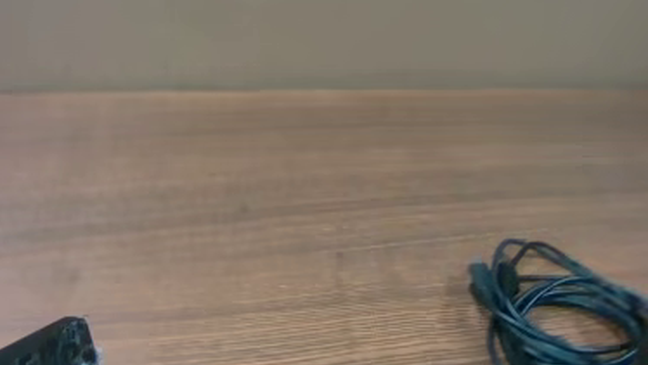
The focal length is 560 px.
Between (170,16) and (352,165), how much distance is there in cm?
25.4

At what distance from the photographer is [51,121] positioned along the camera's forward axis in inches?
21.32

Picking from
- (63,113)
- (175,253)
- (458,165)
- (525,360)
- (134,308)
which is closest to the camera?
(525,360)

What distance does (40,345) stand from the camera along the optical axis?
0.279 feet

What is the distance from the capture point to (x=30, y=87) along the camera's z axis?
1.979 feet

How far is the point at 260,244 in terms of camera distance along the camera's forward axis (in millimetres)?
396

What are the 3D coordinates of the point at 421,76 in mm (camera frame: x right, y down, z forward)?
(115, -124, 649)

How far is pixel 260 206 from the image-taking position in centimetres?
43.5

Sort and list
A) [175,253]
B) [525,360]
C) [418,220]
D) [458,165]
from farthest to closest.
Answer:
[458,165]
[418,220]
[175,253]
[525,360]

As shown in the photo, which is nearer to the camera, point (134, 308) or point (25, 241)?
point (134, 308)

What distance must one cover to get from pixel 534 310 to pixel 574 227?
10.7cm

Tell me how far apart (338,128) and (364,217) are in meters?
0.15

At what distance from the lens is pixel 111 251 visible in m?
0.39

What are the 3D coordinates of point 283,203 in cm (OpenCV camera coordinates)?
(-3.0, 1.5, 44.0)

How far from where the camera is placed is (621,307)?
333 millimetres

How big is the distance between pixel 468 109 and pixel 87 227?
391mm

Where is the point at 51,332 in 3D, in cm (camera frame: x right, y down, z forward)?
(-4.0, 2.2, 8.8)

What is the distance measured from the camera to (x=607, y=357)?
318 mm

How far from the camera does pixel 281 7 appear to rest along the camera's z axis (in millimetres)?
587

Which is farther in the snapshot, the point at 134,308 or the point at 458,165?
the point at 458,165

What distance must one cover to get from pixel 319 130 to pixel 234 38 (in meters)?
0.15

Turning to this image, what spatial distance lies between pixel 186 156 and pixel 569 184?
1.091 feet

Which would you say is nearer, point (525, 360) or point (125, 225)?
point (525, 360)
